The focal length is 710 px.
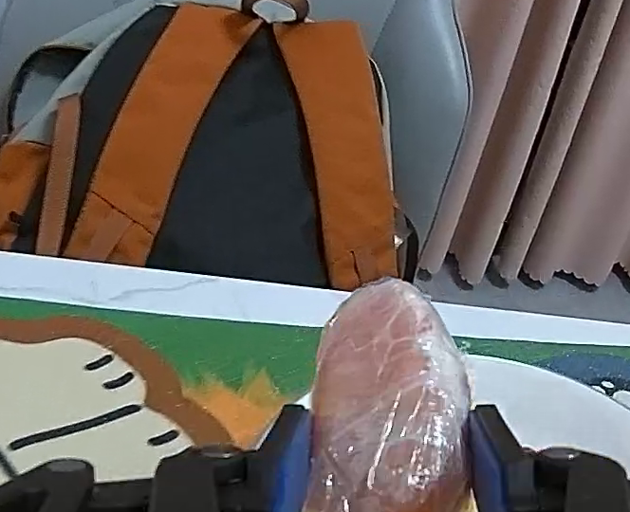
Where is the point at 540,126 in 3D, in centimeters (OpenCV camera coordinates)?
(50.7, -29.6, 152.6)

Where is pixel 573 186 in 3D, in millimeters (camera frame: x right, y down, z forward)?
(612, -167, 1595)

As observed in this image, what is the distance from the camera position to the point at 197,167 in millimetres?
562

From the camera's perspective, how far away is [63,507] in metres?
0.086

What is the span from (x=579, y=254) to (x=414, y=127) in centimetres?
126.1

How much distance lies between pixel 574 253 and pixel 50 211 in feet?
4.898

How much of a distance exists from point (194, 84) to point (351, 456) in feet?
1.641

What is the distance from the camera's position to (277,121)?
58.9cm

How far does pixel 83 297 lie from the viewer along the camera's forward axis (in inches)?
13.62

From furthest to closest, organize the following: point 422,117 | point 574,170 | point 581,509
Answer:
point 574,170 → point 422,117 → point 581,509

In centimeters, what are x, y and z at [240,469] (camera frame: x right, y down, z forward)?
(-1.2, 3.4, 10.8)

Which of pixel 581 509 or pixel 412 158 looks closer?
pixel 581 509

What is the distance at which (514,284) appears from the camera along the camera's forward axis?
5.808ft

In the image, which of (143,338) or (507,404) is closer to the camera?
(507,404)

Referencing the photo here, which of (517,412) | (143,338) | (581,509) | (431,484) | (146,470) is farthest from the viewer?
(143,338)

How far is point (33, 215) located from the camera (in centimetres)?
55.1

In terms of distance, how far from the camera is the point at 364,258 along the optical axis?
1.919 feet

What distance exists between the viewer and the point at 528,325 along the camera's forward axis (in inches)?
15.65

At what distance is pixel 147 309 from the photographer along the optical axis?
349 millimetres

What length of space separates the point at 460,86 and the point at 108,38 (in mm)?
333

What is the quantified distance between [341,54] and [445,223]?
106.9 cm

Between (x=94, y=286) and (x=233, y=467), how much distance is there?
268mm

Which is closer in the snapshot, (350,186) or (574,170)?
(350,186)
